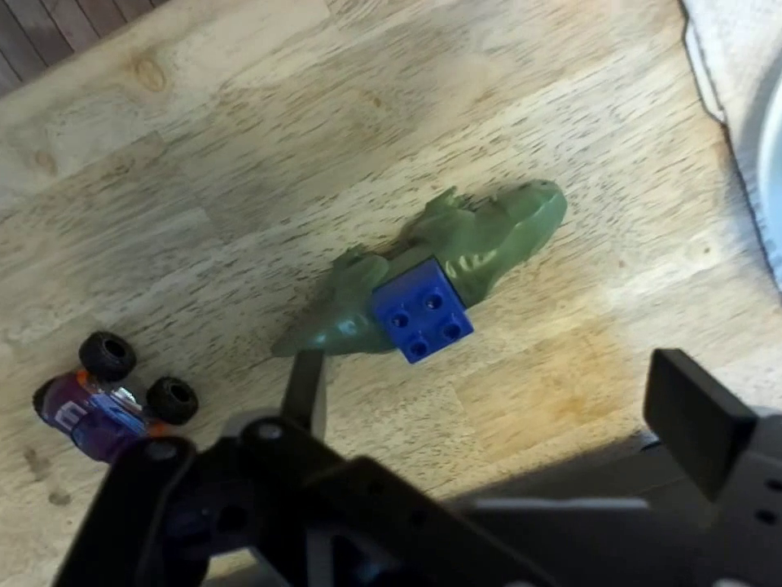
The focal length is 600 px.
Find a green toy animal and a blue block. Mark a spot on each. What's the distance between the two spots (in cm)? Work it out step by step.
Green toy animal: at (502, 233), depth: about 26.3 cm
Blue block: at (421, 312), depth: about 24.7 cm
Gap across the image: about 5.0 cm
Depth gap = 26.3 - 24.7 = 1.6 cm
Straight-line distance = sqrt(gap across the image^2 + depth gap^2) = sqrt(5.0^2 + 1.6^2) = 5.2 cm
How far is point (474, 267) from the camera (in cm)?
26.2
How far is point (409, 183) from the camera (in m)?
0.303
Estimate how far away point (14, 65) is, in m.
1.058
